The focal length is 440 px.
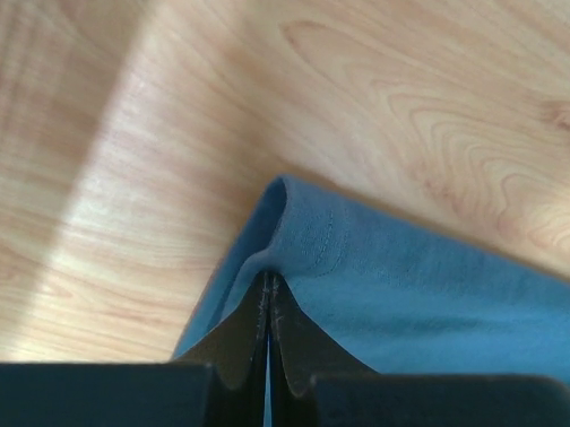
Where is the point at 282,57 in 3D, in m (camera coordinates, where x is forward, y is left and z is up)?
(0.124, 0.001, 0.044)

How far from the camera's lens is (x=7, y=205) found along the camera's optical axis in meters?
0.13

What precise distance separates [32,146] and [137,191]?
0.03 metres

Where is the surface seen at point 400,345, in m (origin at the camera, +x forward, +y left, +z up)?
(0.176, -0.046, -0.053)

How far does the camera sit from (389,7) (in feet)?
0.40

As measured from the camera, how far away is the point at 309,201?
0.14 m

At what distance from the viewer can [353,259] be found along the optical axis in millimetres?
149

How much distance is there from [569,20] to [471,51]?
1.14 inches

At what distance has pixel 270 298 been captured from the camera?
116 mm

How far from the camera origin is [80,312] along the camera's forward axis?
0.499 feet

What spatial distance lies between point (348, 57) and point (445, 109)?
3.5 centimetres

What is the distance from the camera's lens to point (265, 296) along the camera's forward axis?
0.12 meters

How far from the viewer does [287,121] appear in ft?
0.43

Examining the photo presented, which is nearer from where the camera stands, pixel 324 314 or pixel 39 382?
pixel 39 382

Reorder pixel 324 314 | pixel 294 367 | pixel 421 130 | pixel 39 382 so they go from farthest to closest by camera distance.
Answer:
pixel 324 314 → pixel 421 130 → pixel 294 367 → pixel 39 382

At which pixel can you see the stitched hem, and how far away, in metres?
[327,243], 0.144 metres

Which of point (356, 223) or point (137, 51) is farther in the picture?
point (356, 223)

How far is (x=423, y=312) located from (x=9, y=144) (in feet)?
0.49
